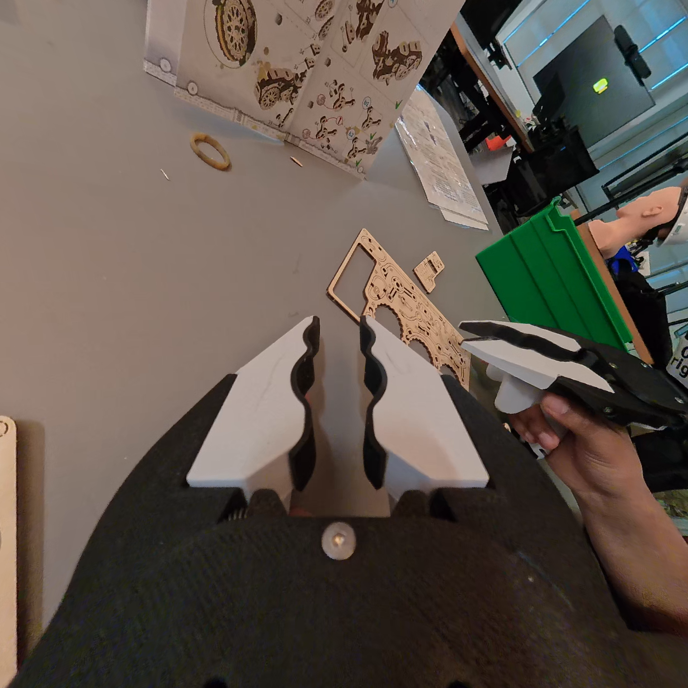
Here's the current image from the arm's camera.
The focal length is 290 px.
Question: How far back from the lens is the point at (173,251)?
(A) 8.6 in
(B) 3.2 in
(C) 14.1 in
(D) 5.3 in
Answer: (D)

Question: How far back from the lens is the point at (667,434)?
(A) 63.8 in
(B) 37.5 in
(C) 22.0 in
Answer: (A)

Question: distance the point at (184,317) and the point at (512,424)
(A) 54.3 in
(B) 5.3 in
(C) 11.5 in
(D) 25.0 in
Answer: (C)

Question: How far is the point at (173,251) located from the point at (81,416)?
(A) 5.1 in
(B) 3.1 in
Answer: (B)

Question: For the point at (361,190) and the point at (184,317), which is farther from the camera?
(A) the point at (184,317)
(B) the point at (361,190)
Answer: (B)

